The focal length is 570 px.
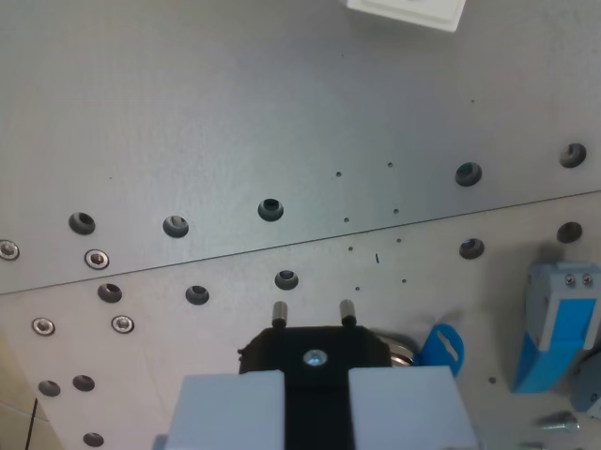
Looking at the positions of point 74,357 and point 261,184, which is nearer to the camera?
point 261,184

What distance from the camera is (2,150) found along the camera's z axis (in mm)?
387

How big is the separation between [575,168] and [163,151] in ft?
0.924

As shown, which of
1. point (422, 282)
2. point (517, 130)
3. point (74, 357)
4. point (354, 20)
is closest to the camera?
point (354, 20)

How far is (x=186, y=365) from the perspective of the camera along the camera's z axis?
1.552 feet

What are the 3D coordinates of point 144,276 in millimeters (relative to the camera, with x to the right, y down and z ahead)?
(-120, 30, 434)

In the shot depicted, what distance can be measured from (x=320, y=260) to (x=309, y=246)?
0.015m

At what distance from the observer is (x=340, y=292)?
17.34 inches

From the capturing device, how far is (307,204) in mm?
406

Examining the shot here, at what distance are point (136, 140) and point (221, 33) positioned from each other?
9.1cm

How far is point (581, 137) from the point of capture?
1.264 ft

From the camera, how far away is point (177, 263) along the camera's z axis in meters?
0.430

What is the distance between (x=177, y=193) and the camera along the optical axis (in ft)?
1.317

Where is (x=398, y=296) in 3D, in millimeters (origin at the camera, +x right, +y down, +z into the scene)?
(75, 46, 443)

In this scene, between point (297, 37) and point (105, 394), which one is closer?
point (297, 37)

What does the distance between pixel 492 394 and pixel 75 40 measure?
1.370 ft

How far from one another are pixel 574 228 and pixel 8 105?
39.8 centimetres

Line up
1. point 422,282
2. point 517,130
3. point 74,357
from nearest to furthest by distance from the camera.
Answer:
point 517,130 < point 422,282 < point 74,357

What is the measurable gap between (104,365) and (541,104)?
1.264 feet

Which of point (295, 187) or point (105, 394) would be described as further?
point (105, 394)

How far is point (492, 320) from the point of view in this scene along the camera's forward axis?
0.454 meters

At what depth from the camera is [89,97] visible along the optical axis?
0.370m

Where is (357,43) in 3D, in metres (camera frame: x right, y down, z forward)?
(0.034, -0.120, 0.355)
